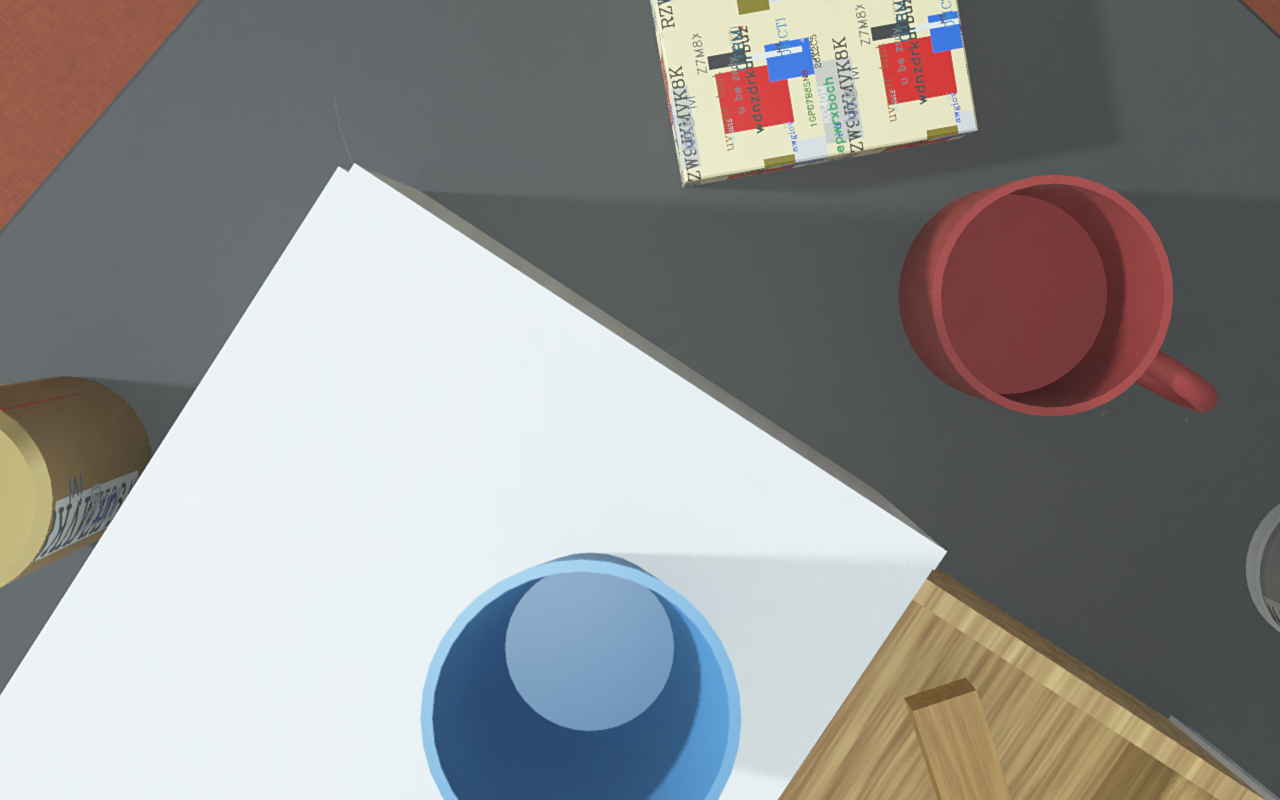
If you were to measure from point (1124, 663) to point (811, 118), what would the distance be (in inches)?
9.82

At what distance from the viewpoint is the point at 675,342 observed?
0.666 metres

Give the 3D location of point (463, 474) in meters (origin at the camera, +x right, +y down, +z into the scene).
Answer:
(-0.053, 0.022, 0.514)

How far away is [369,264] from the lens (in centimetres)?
50.9

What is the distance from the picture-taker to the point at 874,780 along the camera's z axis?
66.8 centimetres

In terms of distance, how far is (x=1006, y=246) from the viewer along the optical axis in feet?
2.163

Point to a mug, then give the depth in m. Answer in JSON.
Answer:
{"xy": [1045, 299], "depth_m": 0.661}

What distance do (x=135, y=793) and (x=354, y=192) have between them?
19.4 cm

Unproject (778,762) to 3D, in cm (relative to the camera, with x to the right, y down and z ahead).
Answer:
(4.2, 11.0, 52.0)

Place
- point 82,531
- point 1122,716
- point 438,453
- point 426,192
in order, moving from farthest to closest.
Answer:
point 426,192 > point 82,531 > point 1122,716 > point 438,453

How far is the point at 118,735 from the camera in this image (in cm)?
51.9

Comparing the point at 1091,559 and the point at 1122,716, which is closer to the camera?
the point at 1122,716

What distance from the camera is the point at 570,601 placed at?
0.512 metres

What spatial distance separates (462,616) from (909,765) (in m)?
0.296

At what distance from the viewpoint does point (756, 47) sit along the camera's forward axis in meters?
0.619

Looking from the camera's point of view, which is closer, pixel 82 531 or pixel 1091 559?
pixel 82 531

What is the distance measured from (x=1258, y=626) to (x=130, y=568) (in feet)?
1.410

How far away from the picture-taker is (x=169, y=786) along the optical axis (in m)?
0.520
